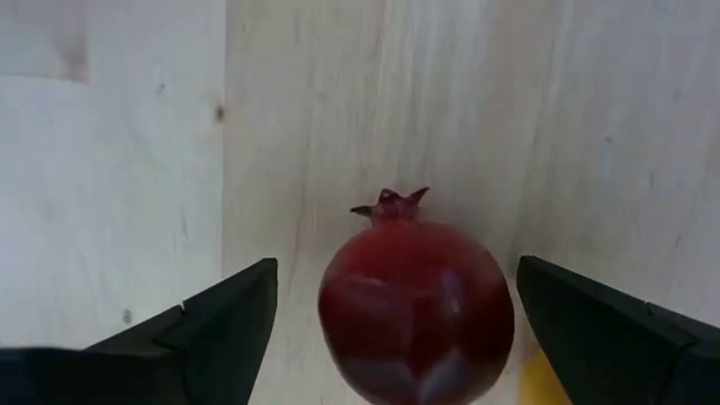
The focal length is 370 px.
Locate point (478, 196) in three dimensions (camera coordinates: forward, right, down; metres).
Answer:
(0.108, 0.034, -0.003)

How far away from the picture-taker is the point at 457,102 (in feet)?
0.339

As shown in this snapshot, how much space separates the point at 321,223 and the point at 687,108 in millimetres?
107

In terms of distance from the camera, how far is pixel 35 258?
0.132 meters

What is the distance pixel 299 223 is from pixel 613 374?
88mm

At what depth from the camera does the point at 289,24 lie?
0.342 feet

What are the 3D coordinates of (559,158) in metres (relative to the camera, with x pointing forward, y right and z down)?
(0.103, 0.056, -0.014)

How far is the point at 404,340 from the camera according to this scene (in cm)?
7.6

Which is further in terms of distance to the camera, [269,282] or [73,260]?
[73,260]

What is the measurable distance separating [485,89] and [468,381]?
76mm

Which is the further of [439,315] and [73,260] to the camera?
[73,260]

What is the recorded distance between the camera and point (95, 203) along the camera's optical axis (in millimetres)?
124

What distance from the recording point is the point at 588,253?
0.108 metres

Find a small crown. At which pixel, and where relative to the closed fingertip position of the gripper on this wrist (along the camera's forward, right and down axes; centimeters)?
[390, 208], offset (-0.8, -0.2, -1.8)

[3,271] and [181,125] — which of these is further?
[3,271]

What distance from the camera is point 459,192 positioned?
0.356 ft

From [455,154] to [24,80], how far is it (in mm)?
141

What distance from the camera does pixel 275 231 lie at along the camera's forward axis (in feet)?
0.389
